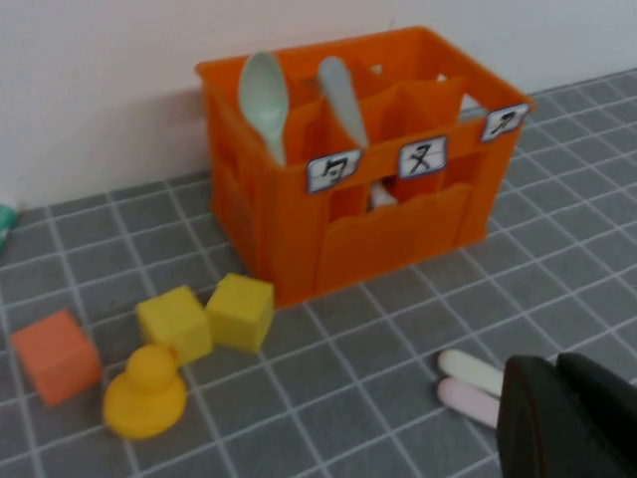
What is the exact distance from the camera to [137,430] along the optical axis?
36.8 centimetres

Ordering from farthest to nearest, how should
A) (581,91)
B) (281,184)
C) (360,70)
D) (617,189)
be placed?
(581,91)
(617,189)
(360,70)
(281,184)

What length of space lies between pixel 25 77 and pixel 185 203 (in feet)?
0.522

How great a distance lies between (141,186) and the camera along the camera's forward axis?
21.39 inches

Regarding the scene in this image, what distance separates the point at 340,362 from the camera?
1.393 ft

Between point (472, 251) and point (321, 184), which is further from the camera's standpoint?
point (472, 251)

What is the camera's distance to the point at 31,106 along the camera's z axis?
17.76 inches

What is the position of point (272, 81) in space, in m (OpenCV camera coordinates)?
(-0.029, -0.113, 0.411)

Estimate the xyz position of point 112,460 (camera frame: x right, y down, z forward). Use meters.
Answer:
(-0.120, 0.127, 0.361)

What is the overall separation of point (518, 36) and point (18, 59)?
479mm

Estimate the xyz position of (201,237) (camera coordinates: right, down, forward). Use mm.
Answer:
(-95, -8, 504)

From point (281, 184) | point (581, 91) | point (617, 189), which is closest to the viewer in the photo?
point (281, 184)

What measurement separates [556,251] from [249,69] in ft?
1.015

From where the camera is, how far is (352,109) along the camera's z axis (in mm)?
432

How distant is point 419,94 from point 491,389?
22.1cm

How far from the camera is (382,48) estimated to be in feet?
1.636

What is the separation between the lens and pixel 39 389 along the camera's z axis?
0.370 meters

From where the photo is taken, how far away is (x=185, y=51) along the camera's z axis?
0.475 meters

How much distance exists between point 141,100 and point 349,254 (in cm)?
21.1

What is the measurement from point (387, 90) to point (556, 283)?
0.698ft

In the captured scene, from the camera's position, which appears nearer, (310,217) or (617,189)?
(310,217)

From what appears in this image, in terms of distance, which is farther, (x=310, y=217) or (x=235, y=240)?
(x=235, y=240)

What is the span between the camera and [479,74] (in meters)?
0.467
